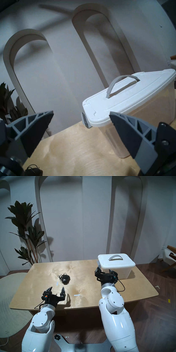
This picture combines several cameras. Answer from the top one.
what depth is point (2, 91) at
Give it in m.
Maybe 0.933 meters.
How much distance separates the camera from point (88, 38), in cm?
About 155.7 centimeters.
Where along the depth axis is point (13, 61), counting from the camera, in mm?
That's 1308 millimeters.
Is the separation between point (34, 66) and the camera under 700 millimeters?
No
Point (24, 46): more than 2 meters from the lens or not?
No
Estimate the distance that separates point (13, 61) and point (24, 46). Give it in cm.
The distance is about 33.9 centimeters.
